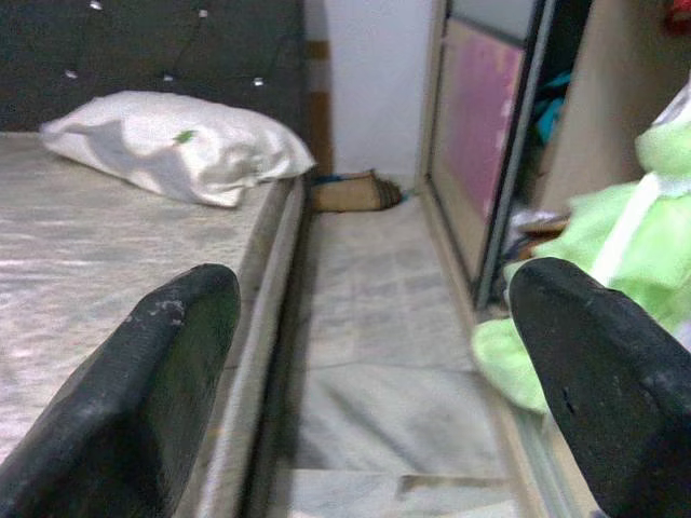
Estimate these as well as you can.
### the depth at the point at (520, 450)? Use inches. Roughly is fine. Number only.
32

### Which is closest to the camera between the point at (213, 369) and the point at (38, 348)?
point at (213, 369)

### Please report the distance between the lens and the point at (216, 169). Use inches. Roughly is fine. Number only.
36

### Does the point at (637, 485) lie farther from the camera than the point at (227, 194)? Answer yes or no.
No

### Find the distance between the point at (586, 366) and the camera. Use inches. Roughly is fine. Number only.
3

### Distance between the point at (213, 369) and the point at (216, 169) please
Use inches. Roughly is fine. Number only.
35

